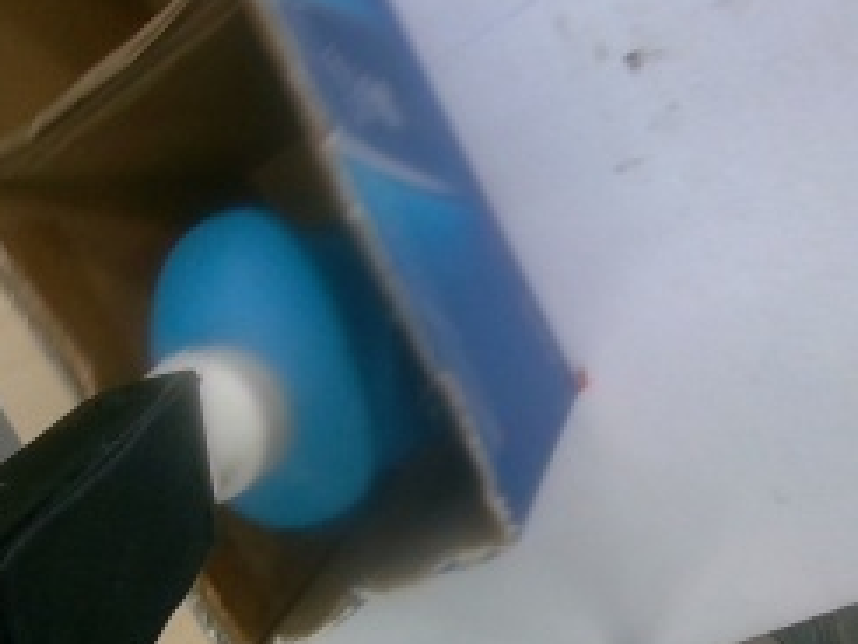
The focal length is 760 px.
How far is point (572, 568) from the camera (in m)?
0.363
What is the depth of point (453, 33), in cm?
31.9
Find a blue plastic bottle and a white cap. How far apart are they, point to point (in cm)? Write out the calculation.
Blue plastic bottle: pixel (271, 320), depth ≈ 18.0 cm
White cap: pixel (246, 411), depth ≈ 16.1 cm
Difference in the image plane ≈ 2.1 cm
Depth difference = 18.0 - 16.1 = 1.9 cm
Total distance = √(difference in the image plane² + depth difference²) = √(2.1² + 1.9²) = 2.8 cm
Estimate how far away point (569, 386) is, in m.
0.330
